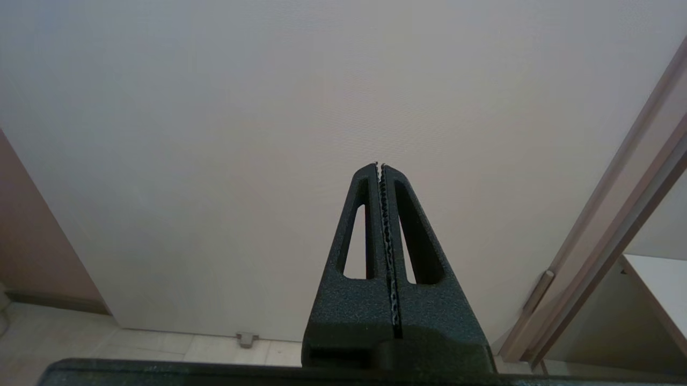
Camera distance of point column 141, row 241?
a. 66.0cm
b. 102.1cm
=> a. 66.0cm
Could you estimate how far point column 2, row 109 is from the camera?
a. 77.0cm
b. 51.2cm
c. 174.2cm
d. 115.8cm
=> b. 51.2cm
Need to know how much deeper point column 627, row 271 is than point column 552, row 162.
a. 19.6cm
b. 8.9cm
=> b. 8.9cm
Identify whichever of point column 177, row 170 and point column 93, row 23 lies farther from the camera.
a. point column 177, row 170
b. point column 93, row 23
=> a. point column 177, row 170
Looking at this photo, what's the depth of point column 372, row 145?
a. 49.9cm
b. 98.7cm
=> a. 49.9cm
